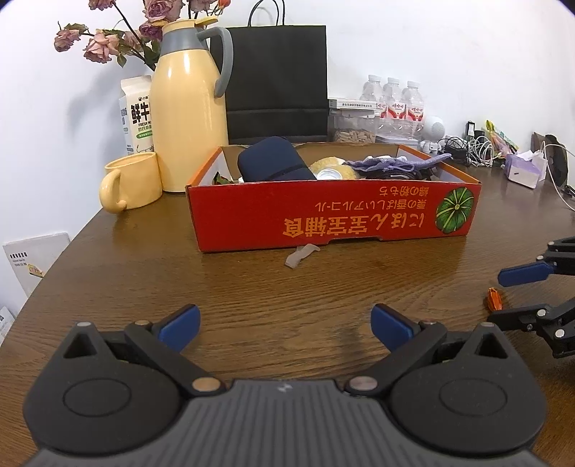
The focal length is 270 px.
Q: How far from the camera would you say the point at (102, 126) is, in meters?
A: About 0.559 meters from the camera.
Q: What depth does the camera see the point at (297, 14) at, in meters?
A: Approximately 0.509 meters.
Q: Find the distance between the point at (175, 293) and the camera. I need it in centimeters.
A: Depth: 21.8 centimeters.
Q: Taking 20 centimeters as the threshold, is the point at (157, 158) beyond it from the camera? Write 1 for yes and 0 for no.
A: 1
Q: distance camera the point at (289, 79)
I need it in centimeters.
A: I'd say 50.5 centimeters.
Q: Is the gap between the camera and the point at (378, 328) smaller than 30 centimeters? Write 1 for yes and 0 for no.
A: 1
